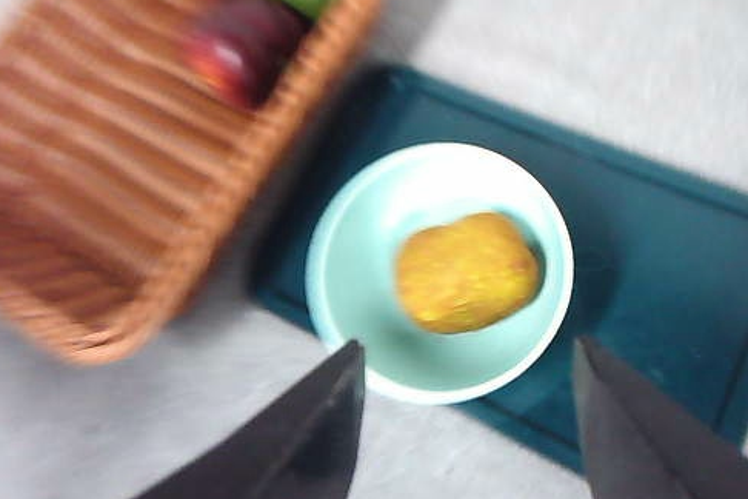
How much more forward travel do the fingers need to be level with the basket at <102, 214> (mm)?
272 mm
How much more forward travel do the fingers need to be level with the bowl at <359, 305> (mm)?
196 mm
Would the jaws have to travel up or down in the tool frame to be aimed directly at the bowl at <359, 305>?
down
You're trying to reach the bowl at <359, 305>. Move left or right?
left
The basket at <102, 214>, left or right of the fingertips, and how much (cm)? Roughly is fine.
left by 21 cm
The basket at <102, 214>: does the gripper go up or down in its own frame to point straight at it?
down
